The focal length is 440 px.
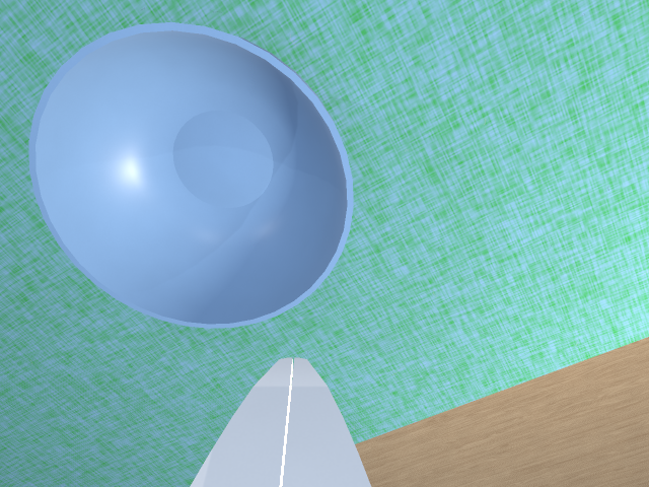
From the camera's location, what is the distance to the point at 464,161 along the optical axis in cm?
26.5

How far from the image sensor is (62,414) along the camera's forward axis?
0.374 m

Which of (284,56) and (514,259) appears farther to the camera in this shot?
(514,259)

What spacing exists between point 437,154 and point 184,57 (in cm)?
14.9

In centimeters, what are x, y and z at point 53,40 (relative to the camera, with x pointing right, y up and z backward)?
(-14.7, 11.0, -23.9)

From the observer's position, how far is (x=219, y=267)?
10.73 inches

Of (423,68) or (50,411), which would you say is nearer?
(423,68)

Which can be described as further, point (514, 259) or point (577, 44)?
point (514, 259)

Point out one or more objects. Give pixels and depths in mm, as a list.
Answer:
- bowl (191, 175): 268 mm

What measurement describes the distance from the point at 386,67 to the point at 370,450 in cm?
148.5

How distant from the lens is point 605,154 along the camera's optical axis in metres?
0.261

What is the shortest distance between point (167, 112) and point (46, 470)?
36.7cm

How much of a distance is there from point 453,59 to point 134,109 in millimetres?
174

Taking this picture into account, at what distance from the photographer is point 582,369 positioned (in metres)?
1.303

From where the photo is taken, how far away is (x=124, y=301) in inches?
9.35

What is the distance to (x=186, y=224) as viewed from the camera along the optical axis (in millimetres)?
276

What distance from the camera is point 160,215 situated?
10.64 inches

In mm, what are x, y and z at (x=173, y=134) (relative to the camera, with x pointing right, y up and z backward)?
(-87, 63, -257)
